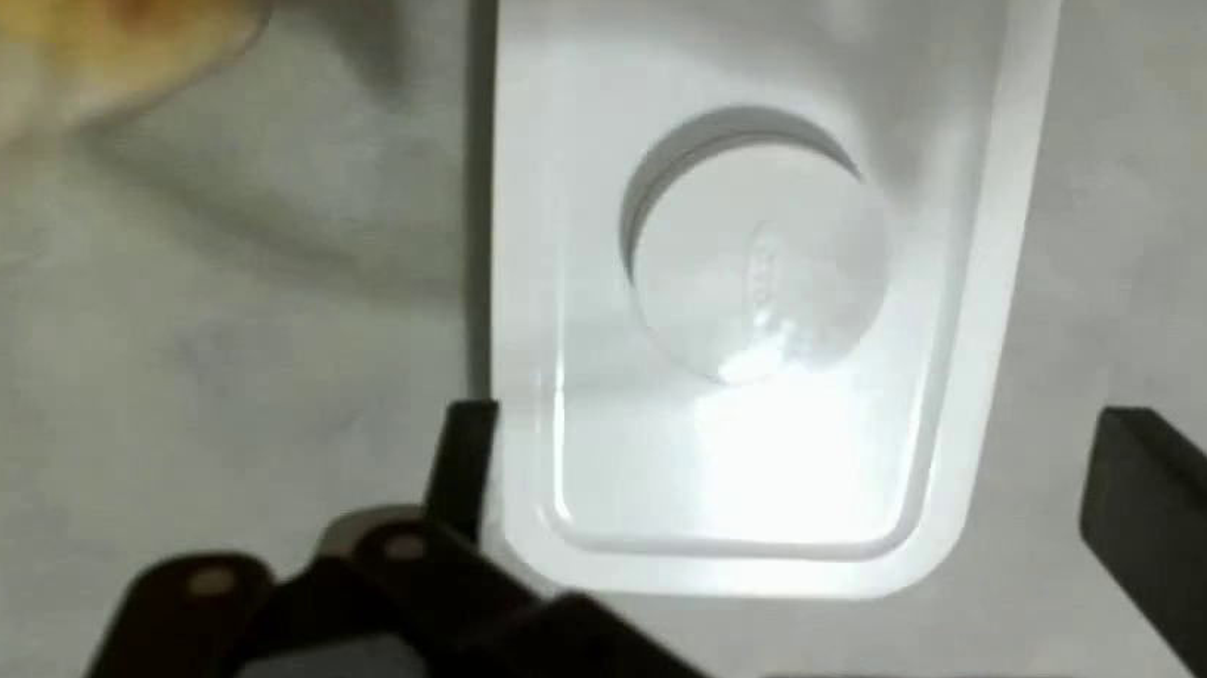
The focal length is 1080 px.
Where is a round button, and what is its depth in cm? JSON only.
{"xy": [760, 231], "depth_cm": 24.7}
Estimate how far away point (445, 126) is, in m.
0.24
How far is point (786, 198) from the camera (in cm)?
24.5
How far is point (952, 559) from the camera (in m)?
0.28
